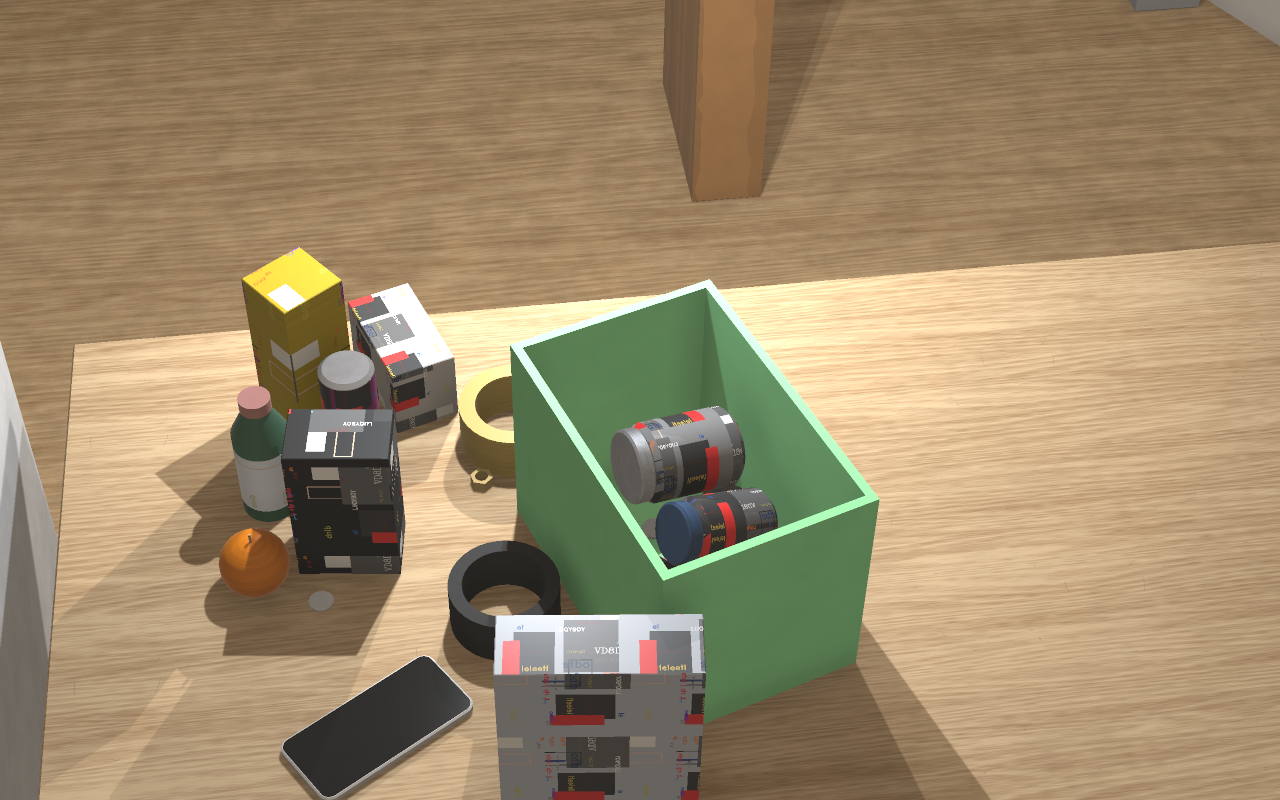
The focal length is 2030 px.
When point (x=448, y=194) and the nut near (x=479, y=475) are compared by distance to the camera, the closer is the nut near (x=479, y=475).
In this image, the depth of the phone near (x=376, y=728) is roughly 1.77 m.
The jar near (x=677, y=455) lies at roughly 1.79 m from the camera.
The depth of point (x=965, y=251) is 3.50 m.
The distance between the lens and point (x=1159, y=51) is 3.92 m.
